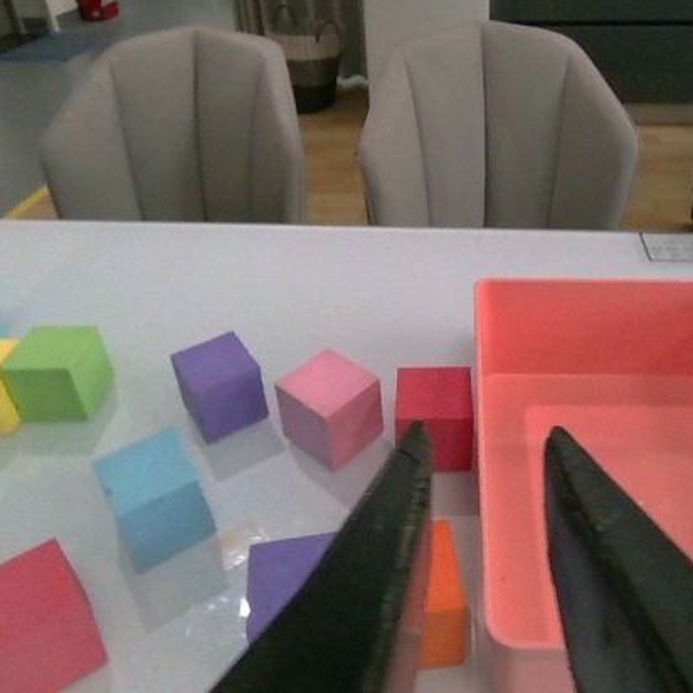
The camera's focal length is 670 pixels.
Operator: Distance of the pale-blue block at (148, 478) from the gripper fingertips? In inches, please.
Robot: Approx. 16.8 inches
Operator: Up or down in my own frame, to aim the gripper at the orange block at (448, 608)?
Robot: Down
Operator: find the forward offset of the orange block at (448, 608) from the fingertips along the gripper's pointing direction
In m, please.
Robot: Approx. 0.166 meters
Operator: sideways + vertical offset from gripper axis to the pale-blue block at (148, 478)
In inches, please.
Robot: Left 8.0 inches, down 10.6 inches
